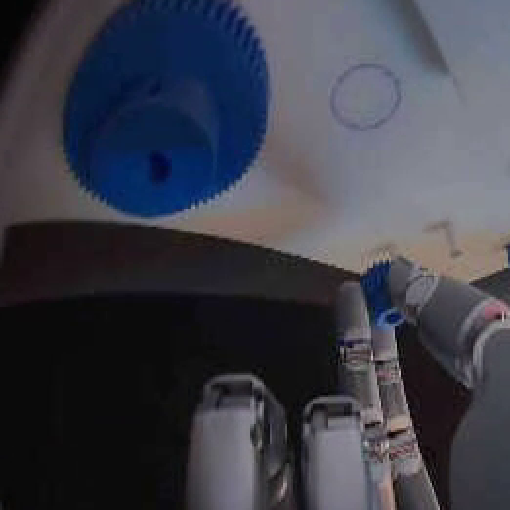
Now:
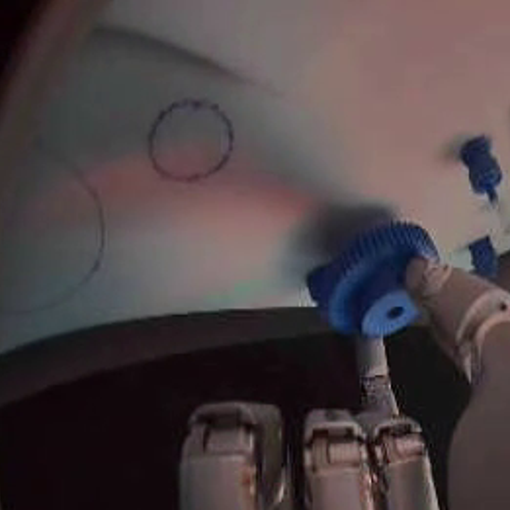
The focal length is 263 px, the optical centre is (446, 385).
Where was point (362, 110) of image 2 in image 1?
[480, 123]
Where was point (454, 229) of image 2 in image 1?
[496, 230]
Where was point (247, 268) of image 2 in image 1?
[341, 221]
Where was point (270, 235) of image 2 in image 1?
[374, 197]
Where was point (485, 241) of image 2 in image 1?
out of view
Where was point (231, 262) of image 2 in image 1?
[333, 211]
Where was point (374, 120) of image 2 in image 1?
[484, 131]
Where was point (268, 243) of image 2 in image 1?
[369, 203]
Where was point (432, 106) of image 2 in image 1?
out of view
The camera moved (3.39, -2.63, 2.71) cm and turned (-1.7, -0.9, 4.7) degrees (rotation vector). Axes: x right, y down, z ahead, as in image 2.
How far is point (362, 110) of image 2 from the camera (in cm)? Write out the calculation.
Same point in image 1: (480, 123)
Lens distortion: too large to triangulate
Depth ~ 6.1 cm
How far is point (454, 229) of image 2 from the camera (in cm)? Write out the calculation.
Same point in image 1: (496, 230)
Lens distortion: too large to triangulate
Depth ~ 16.8 cm
